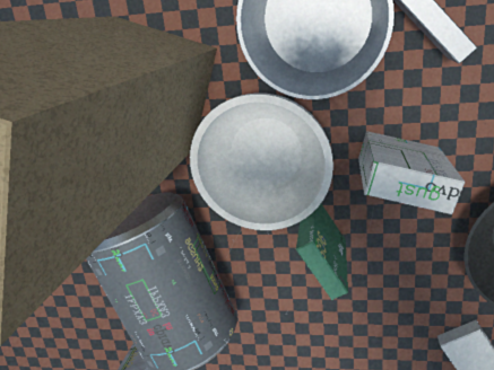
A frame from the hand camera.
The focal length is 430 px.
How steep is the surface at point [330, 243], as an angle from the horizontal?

90 degrees

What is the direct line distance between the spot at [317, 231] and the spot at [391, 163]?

6.5cm

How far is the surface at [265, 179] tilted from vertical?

89 degrees

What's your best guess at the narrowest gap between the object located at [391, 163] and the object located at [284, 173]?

1.8cm

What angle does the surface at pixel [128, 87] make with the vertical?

0 degrees

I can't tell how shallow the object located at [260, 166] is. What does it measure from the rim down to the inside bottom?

2.7cm

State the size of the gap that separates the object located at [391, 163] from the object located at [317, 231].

4.1cm

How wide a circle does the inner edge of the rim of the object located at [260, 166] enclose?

8.3cm

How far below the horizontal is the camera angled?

65 degrees

